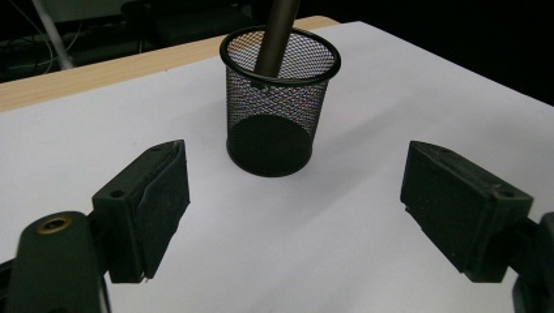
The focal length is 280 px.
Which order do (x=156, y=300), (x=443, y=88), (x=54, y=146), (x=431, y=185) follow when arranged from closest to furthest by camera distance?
(x=431, y=185) → (x=156, y=300) → (x=54, y=146) → (x=443, y=88)

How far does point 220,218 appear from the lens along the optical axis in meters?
0.22

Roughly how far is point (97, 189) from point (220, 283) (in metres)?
0.13

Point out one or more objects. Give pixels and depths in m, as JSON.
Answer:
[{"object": "cup", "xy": [277, 91], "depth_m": 0.191}]

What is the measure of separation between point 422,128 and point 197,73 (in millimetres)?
281

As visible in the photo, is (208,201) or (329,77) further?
(208,201)

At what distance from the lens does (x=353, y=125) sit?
317mm

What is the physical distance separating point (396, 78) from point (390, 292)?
0.31 meters

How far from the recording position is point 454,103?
0.37 m

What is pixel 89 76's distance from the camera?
14.53 inches

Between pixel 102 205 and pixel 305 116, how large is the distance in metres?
0.17

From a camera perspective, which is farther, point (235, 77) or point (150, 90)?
point (150, 90)

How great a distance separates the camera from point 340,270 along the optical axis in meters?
0.20

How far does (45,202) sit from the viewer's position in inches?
8.41

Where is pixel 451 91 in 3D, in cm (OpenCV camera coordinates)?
(24.2, -9.0, 39.0)

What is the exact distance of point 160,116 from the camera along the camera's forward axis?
29.7cm

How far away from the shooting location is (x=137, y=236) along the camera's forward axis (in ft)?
0.23

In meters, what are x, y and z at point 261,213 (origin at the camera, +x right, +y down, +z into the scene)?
(-0.012, 0.045, 0.227)
